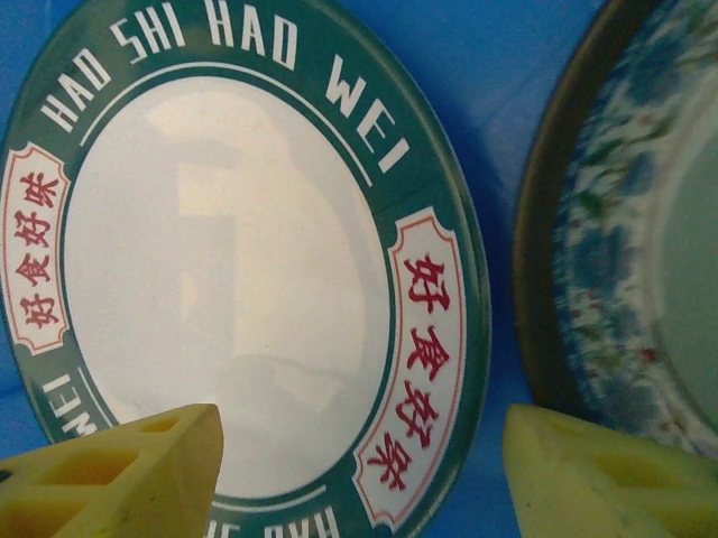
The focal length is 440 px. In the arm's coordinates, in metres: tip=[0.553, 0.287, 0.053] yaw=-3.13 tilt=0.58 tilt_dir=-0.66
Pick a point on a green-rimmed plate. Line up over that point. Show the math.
Green-rimmed plate: pixel (240, 230)
Spot straight below the gripper: (390, 401)
Offset right in the picture ≈ -0.047 m
Offset up in the picture ≈ 0.041 m
Picture right, in the arm's axes = (cos(yaw), sin(yaw)) = (cos(-3.13), sin(-3.13)) = (-1.000, -0.012)
Picture up, in the arm's axes = (-sin(yaw), cos(yaw)) = (0.012, -1.000)
Move = offset right × picture right + offset up × picture up = -0.047 × (-1.000, -0.012) + 0.041 × (0.012, -1.000) = (0.047, -0.040) m
Goal = tip + move = (0.553, 0.287) + (0.047, -0.040) = (0.600, 0.247) m
Length of the move = √(0.047² + (-0.040)²) = 0.062 m
Lined up to begin with (within 0.02 m)? 0.062 ≥ 0.02, so no
